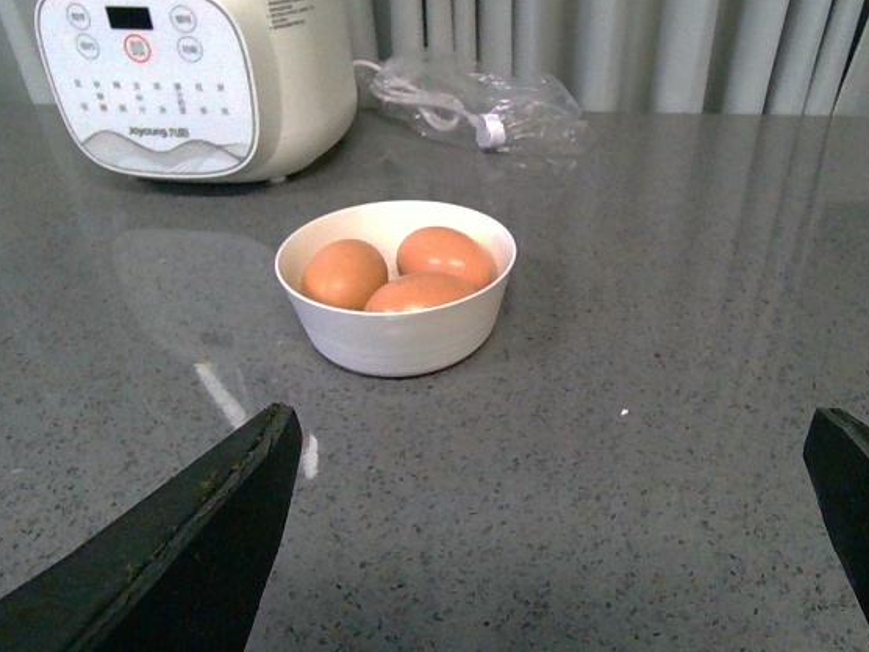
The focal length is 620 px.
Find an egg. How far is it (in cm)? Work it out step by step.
Location: (433, 249)
Edge pixels: (398, 245), (495, 265)
Size in pixels = √((495 - 398)² + (265 - 245)²) = 99 px
Real size ≈ 5.4 cm
Distance = focal length × real size / size in pixels = 620 × 5.4 / 99 = 33.8 cm
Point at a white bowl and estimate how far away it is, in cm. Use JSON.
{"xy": [425, 340], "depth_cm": 27.8}
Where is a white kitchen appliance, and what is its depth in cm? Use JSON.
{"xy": [194, 30], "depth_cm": 40.7}
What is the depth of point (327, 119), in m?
0.51
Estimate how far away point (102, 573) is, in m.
0.07
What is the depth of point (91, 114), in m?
0.45
